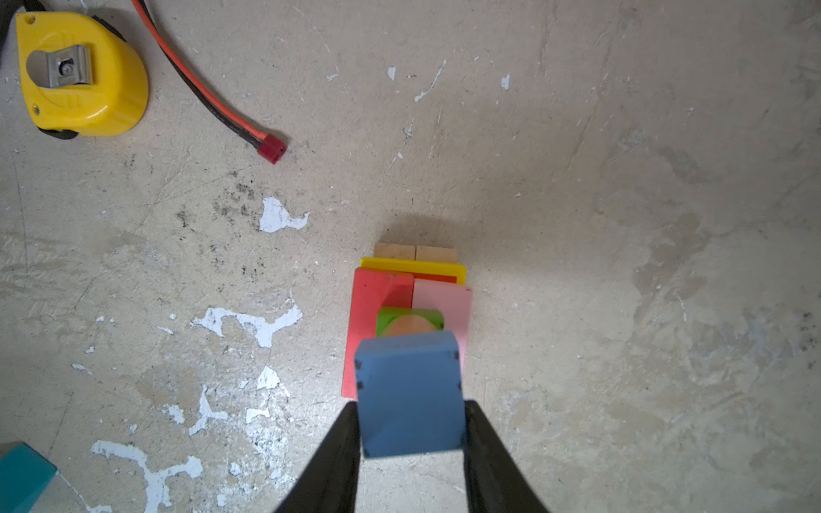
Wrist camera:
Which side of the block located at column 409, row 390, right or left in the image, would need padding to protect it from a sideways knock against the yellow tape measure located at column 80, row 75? left
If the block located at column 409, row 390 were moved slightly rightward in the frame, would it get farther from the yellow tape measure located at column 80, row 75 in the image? yes
